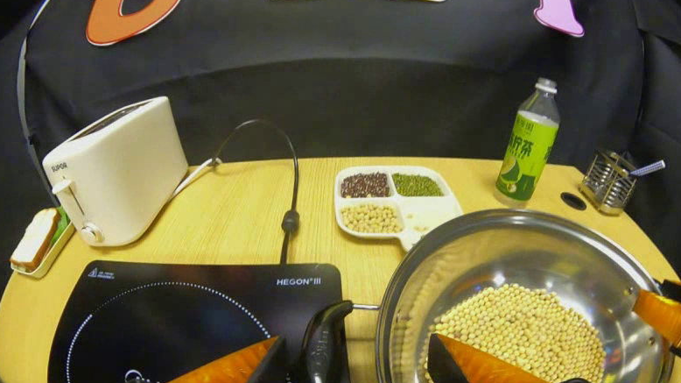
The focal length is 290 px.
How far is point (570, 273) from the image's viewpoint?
0.583 feet

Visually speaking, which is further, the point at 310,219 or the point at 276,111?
the point at 276,111

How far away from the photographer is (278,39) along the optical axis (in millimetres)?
435

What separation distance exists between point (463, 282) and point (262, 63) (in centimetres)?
49.9

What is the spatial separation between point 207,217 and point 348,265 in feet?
0.648

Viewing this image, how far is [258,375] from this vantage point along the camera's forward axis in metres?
0.091

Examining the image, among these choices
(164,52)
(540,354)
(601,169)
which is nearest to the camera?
(540,354)

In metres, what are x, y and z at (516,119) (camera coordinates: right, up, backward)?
(0.211, 0.108, -0.285)

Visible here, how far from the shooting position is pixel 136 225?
0.906 feet

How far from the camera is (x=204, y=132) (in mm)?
506

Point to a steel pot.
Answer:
[552,254]

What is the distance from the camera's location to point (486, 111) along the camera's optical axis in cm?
50.9

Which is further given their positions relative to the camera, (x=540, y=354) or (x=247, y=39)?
(x=247, y=39)

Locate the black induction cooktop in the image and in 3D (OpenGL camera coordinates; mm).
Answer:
(158,315), at (-137, -96, -154)

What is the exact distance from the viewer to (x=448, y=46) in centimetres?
44.8

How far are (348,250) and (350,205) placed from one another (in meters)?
0.063

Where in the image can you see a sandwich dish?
(38,241)

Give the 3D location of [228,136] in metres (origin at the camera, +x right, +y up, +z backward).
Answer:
(-0.222, 0.128, -0.515)

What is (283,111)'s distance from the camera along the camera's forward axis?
19.92 inches

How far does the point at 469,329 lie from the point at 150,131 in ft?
1.428

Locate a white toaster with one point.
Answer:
[115, 166]
